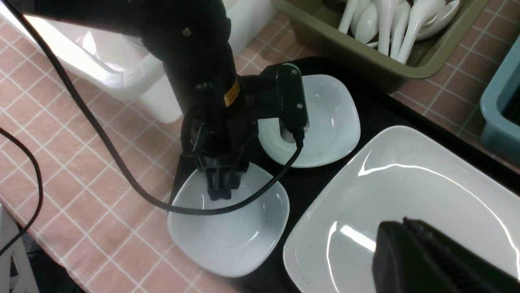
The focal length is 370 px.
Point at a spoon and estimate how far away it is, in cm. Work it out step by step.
Position in the image: (367, 29)
Opposite edges: (359, 19), (378, 26)
Size in pixels = √((378 - 359)² + (26 - 19)²) = 20 px
True size ≈ 2.8 cm
Distance = focal length · true size / size in pixels = 370 · 2.8 / 20 = 51.8 cm
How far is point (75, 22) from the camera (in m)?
0.236
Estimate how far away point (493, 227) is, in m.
0.413
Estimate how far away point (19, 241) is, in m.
0.522
